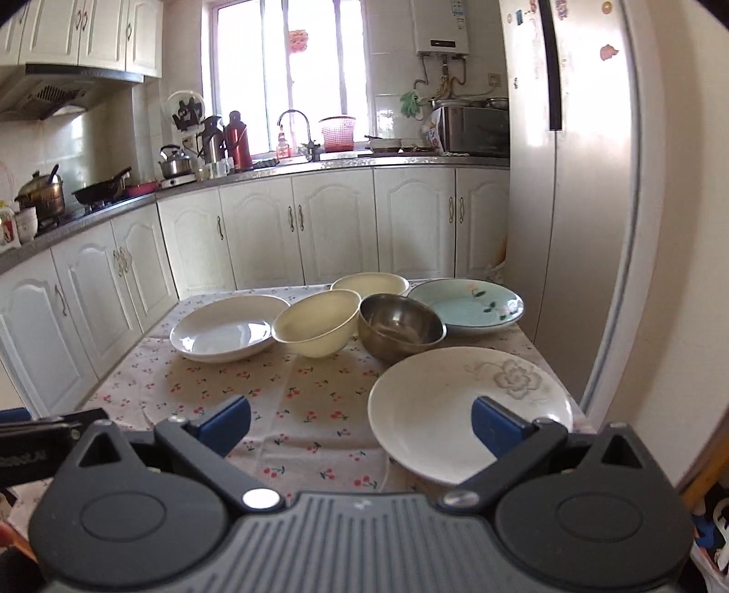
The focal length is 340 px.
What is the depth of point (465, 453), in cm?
23.4
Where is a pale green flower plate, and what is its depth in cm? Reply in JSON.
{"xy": [466, 305], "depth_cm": 46.3}
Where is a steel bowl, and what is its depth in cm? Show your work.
Position in the image: (401, 329)
Edges: (359, 339), (432, 309)
Size in pixels = √((432 - 359)² + (339 - 309)²) = 79 px
Real size ≈ 8.6 cm
Distance from the camera = focal length · real size / size in pixels = 340 · 8.6 / 79 = 37.0 cm
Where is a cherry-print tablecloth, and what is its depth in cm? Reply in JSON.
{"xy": [291, 402], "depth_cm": 30.2}
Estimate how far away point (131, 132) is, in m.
1.431
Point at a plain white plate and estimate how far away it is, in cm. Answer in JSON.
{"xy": [226, 331], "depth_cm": 43.6}
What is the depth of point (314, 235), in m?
1.548
